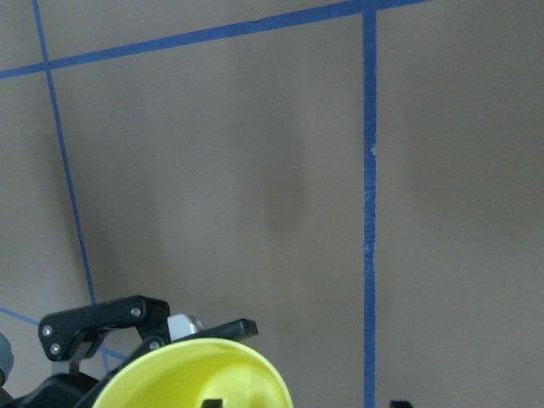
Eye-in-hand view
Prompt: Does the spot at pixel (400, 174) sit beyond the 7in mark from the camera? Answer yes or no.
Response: Yes.

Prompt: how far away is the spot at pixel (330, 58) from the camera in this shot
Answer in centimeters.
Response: Approximately 30.3cm.

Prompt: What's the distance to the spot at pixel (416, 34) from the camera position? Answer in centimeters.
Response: Approximately 26.9cm.

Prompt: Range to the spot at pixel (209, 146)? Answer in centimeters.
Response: Approximately 38.3cm.

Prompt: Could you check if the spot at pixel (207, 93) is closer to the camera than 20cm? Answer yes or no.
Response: No.

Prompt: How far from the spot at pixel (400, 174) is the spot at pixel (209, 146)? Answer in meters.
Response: Approximately 0.183m.

